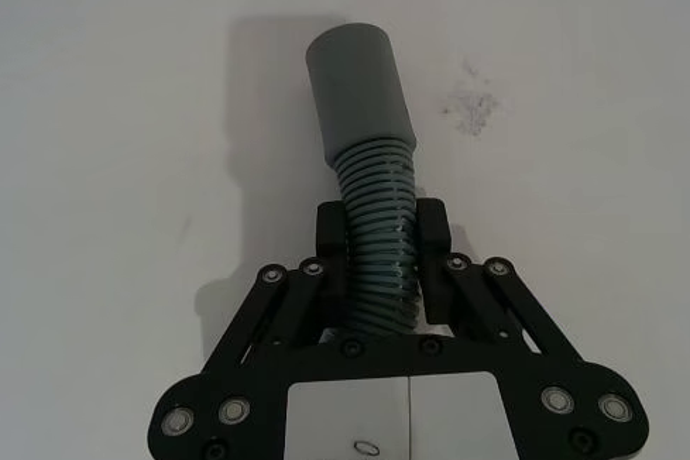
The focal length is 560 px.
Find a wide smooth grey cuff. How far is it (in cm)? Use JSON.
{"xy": [357, 86], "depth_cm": 17.3}
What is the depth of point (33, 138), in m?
0.190
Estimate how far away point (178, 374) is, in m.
0.169
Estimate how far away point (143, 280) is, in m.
0.177
